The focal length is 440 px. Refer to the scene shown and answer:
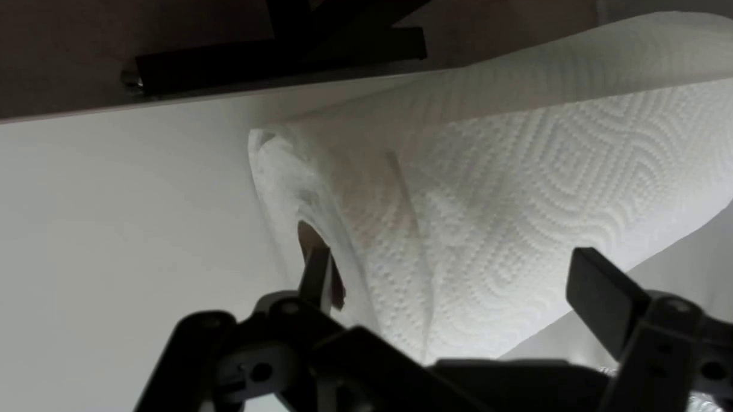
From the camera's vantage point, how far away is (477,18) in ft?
3.69

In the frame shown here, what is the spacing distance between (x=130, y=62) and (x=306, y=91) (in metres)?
0.69

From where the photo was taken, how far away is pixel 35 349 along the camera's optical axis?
19.7cm

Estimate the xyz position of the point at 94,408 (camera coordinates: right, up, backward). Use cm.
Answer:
(-12.9, -9.6, -20.8)

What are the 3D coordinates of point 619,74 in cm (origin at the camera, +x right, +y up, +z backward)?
(11.4, 5.9, -20.0)

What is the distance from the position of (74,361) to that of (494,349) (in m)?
0.19

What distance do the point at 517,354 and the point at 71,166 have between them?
0.31m

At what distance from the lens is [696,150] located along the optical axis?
221mm

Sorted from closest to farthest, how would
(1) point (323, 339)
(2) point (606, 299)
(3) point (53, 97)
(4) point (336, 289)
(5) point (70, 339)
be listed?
(1) point (323, 339) < (2) point (606, 299) < (4) point (336, 289) < (5) point (70, 339) < (3) point (53, 97)

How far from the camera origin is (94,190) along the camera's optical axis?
20.4 centimetres

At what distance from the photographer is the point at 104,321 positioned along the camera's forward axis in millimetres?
208

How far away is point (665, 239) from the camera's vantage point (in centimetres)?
24.4

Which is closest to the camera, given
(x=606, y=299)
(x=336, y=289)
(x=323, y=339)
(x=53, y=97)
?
(x=323, y=339)

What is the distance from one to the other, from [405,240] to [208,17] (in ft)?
2.79

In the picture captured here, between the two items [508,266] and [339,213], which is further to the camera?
[508,266]

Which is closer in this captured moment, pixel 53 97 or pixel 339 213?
pixel 339 213

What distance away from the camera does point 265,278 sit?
24.1 cm

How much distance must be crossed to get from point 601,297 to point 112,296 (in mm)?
207

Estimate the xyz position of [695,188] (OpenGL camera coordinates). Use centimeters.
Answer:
(17.2, 0.9, -23.1)

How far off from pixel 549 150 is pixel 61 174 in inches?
8.29

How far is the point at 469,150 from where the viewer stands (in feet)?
0.54

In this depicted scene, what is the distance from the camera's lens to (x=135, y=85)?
2.538ft
